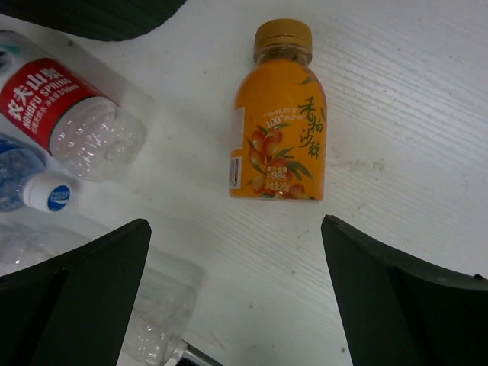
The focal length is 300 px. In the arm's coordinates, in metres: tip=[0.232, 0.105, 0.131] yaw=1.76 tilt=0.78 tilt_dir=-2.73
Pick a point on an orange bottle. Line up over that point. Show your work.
Orange bottle: at (278, 122)
Where the gripper would land: (267, 192)
Error right in the picture ~ 0.017 m
Error up in the picture ~ 0.052 m
Picture right, in the arm's axes = (cos(yaw), sin(yaw)) = (cos(1.76), sin(1.76)) = (-0.188, 0.982)
Picture up, in the arm's axes = (-sin(yaw), cos(yaw)) = (-0.982, -0.188)
Move = error right * picture right + error up * picture up = 0.017 * (-0.188, 0.982) + 0.052 * (-0.982, -0.188) = (-0.054, 0.007) m
New position = tip + move = (0.232, 0.105) + (-0.054, 0.007) = (0.178, 0.112) m
Distance to move = sqrt((-0.054)**2 + 0.007**2) = 0.054 m
Already lined up (within 0.02 m)? 0.054 >= 0.02, so no
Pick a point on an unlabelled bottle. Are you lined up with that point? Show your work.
Unlabelled bottle: at (152, 305)
Where the gripper would land: (267, 192)
Error right in the picture ~ -0.116 m
Error up in the picture ~ -0.116 m
Picture right, in the arm's axes = (cos(yaw), sin(yaw)) = (cos(1.76), sin(1.76)) = (-0.188, 0.982)
Picture up, in the arm's axes = (-sin(yaw), cos(yaw)) = (-0.982, -0.188)
Move = error right * picture right + error up * picture up = -0.116 * (-0.188, 0.982) + (-0.116) * (-0.982, -0.188) = (0.136, -0.092) m
New position = tip + move = (0.232, 0.105) + (0.136, -0.092) = (0.368, 0.013) m
Distance to move = sqrt(0.136**2 + (-0.092)**2) = 0.164 m
Lined up (within 0.02 m)? 0.164 >= 0.02, so no
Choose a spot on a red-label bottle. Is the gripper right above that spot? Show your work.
Red-label bottle: at (69, 114)
Where the gripper would land: (267, 192)
Error right in the picture ~ -0.135 m
Error up in the picture ~ 0.064 m
Picture right, in the arm's axes = (cos(yaw), sin(yaw)) = (cos(1.76), sin(1.76)) = (-0.188, 0.982)
Picture up, in the arm's axes = (-sin(yaw), cos(yaw)) = (-0.982, -0.188)
Move = error right * picture right + error up * picture up = -0.135 * (-0.188, 0.982) + 0.064 * (-0.982, -0.188) = (-0.037, -0.145) m
New position = tip + move = (0.232, 0.105) + (-0.037, -0.145) = (0.195, -0.040) m
Distance to move = sqrt((-0.037)**2 + (-0.145)**2) = 0.150 m
Lined up (within 0.02 m)? 0.150 >= 0.02, so no
